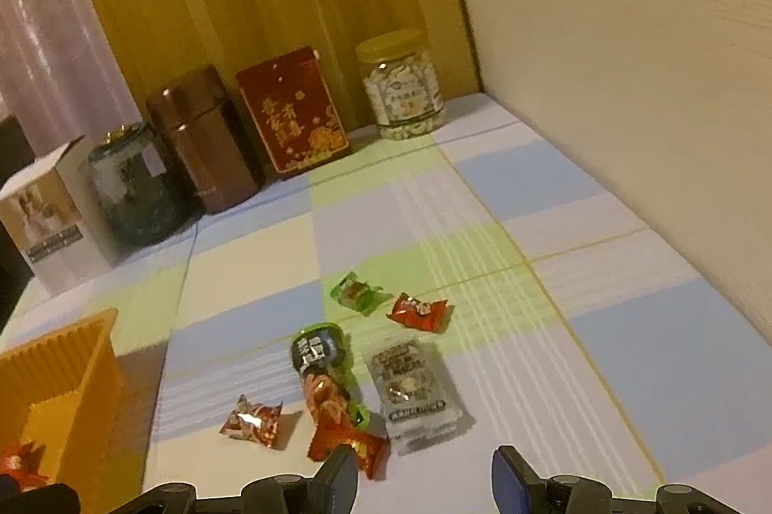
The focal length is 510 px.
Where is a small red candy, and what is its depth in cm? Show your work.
Position in the image: (416, 314)
Edges: (392, 308), (444, 317)
Apparent size = √((444 - 392)² + (317 - 308)²) = 53 px
Real size ≈ 4.0 cm
Depth = focal length · real size / apparent size = 510 · 4.0 / 53 = 38.5 cm
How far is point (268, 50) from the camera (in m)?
0.621
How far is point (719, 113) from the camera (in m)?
0.266
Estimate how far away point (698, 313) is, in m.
0.328
